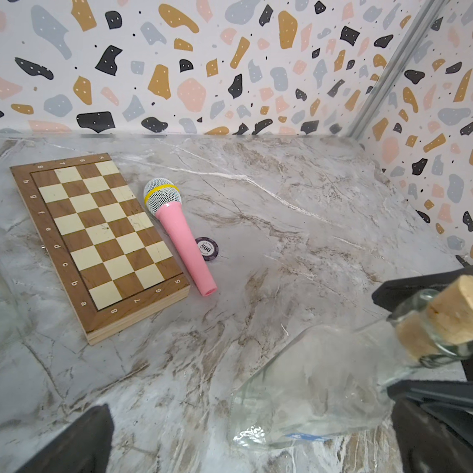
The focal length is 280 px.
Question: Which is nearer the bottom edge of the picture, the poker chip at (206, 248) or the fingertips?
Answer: The fingertips

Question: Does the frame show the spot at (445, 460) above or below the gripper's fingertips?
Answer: Below

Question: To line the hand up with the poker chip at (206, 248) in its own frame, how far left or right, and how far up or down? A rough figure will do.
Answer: Left: 7cm / down: 9cm

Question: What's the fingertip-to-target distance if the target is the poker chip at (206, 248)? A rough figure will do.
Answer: Approximately 33cm

